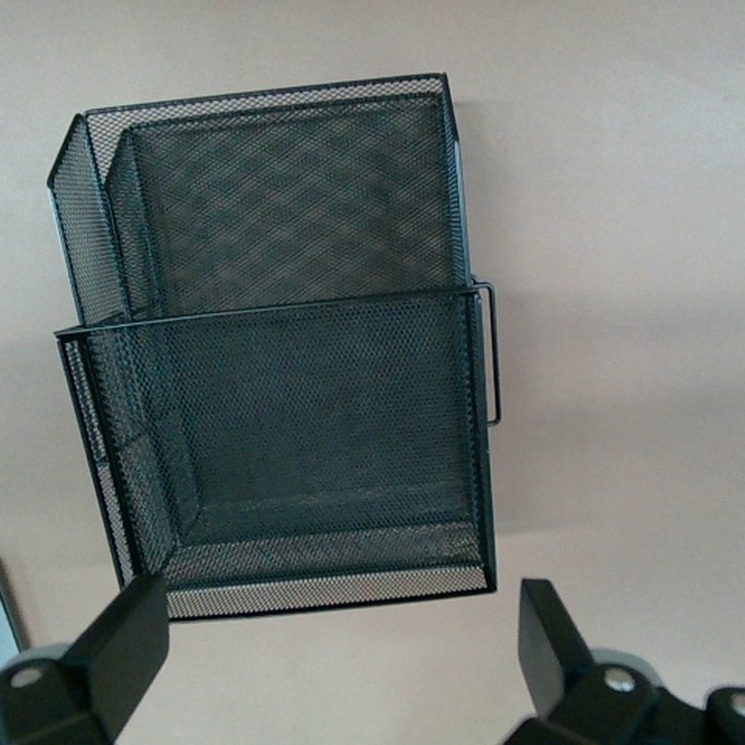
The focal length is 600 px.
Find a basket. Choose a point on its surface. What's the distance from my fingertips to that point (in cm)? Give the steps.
Where the fingertips would meet: pixel (349, 593), depth ≈ 16.4 cm
Basket: pixel (272, 357), depth ≈ 50.4 cm
Forward = object depth − fingertip depth = 50.4 − 16.4 = 34.0 cm
Right of the fingertips ≈ -8.7 cm
Down from the fingertips ≈ -7.4 cm
Total distance = √(forward² + right² + down²) = √(34.0² + (-8.7)² + (-7.4)²) = 35.9 cm
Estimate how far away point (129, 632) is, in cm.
12.7
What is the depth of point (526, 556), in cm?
55.7
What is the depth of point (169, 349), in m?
0.496
